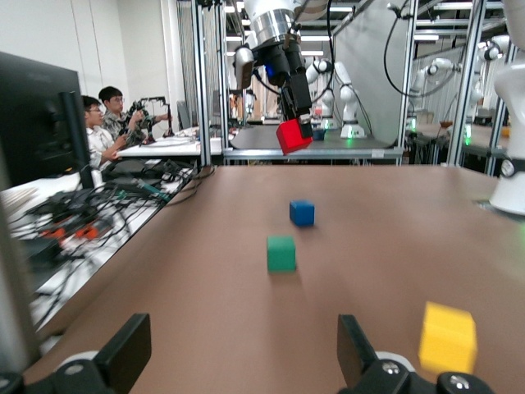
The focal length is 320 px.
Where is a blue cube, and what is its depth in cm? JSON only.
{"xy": [301, 213], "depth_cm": 79.3}
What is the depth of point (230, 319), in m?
0.451
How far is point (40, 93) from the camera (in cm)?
86.3
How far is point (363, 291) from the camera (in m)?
0.516
